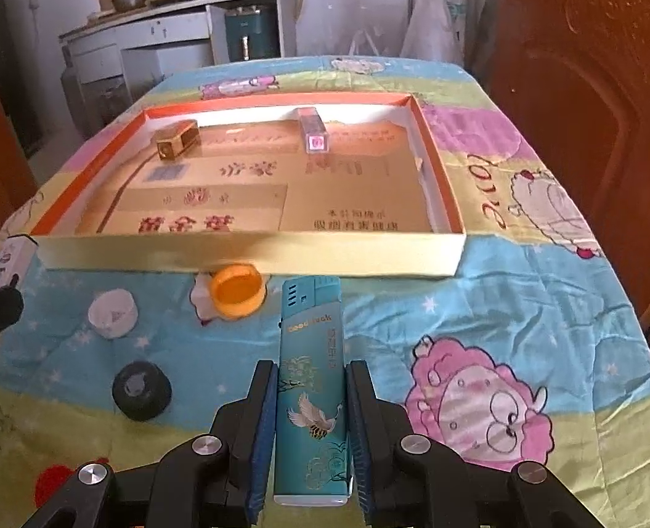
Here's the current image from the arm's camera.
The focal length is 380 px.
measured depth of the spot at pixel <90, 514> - 0.047 metres.
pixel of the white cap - <113, 312>
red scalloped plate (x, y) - Not in frame.
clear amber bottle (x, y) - Clear amber bottle not visible.
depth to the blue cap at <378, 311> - Blue cap not found.
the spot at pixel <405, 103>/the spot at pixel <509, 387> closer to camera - The spot at pixel <509, 387>.
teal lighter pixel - <311, 394>
